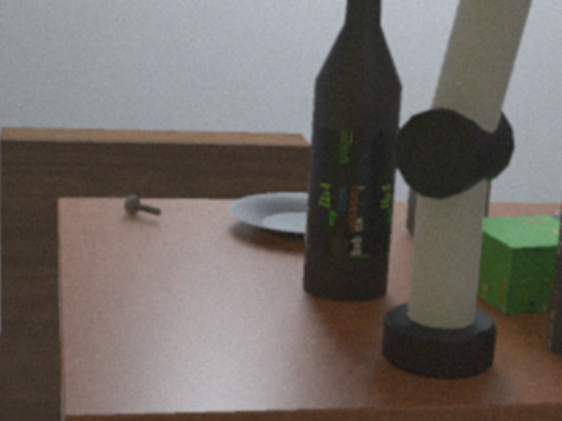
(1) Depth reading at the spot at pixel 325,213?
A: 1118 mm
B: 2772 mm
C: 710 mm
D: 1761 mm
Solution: A: 1118 mm
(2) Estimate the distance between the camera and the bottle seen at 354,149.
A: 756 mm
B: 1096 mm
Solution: B: 1096 mm
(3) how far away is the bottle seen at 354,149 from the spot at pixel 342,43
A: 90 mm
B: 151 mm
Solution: A: 90 mm
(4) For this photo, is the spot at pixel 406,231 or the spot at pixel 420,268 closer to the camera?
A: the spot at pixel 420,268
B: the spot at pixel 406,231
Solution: A: the spot at pixel 420,268
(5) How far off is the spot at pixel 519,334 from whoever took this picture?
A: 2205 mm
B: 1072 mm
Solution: B: 1072 mm
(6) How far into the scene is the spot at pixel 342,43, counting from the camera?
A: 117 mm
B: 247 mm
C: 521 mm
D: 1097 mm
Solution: D: 1097 mm
